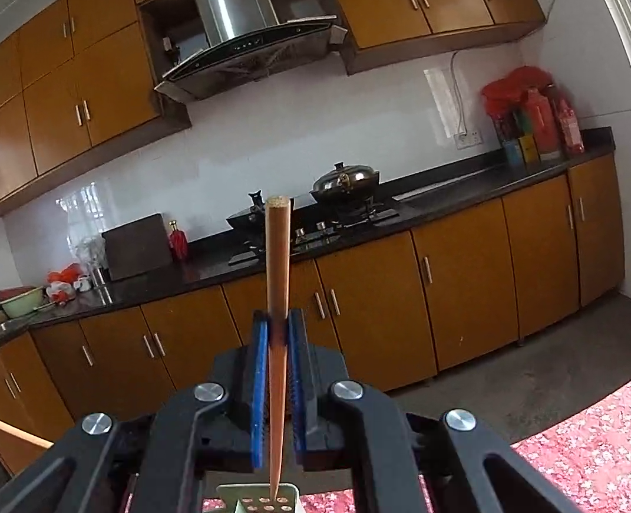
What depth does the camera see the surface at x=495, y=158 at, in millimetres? About 1820 millimetres from the camera.
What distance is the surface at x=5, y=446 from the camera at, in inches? That's 40.4 inches.
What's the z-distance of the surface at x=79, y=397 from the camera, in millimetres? I'd estimate 1536 millimetres.
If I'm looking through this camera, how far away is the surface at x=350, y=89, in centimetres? It's about 177.9 centimetres away.
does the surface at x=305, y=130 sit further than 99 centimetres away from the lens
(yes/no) yes
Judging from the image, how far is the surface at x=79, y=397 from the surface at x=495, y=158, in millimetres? roughly 2623 millimetres
